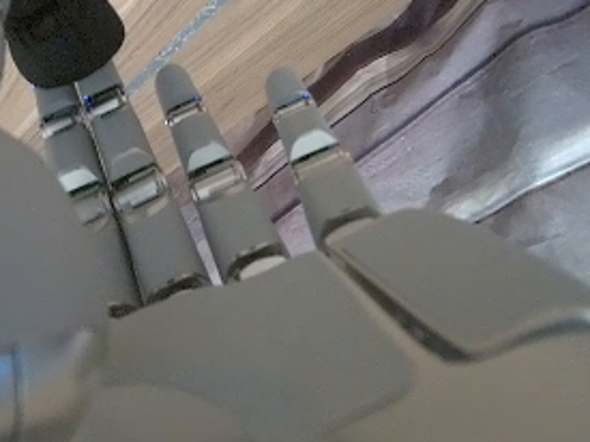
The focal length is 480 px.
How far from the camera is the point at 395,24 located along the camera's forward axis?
1.892 feet

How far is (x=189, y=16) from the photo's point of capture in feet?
1.191

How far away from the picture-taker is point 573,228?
496 millimetres

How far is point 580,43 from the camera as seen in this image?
0.517 metres

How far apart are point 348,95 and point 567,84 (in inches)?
7.42

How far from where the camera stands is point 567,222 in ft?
1.631

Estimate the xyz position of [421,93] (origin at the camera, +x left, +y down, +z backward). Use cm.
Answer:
(-12.1, -12.3, -54.9)

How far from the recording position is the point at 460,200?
55.2cm

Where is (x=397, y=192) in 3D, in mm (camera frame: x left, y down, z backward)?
(-102, -31, -578)

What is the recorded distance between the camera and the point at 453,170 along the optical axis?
0.560 m

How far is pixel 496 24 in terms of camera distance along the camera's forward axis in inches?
20.91

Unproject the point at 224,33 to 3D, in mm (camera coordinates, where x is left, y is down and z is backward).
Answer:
(63, -152, -415)

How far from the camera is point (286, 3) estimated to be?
0.424 m
